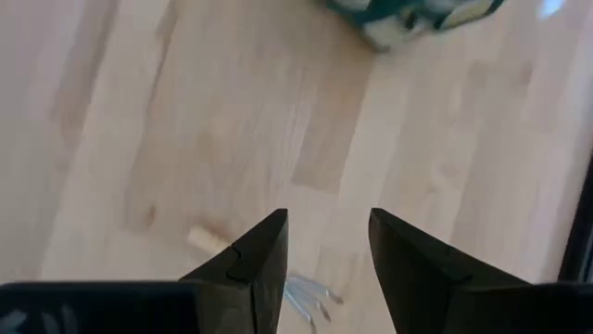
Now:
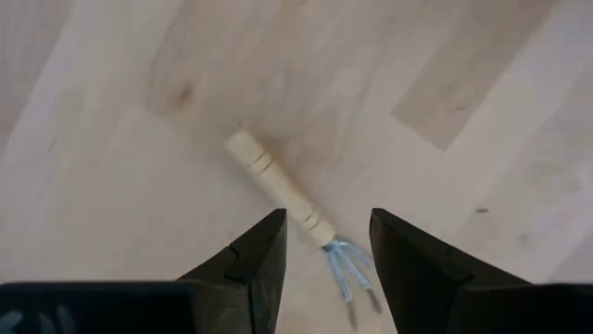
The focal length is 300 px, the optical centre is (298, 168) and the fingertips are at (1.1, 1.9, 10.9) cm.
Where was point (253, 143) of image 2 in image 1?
[203, 231]
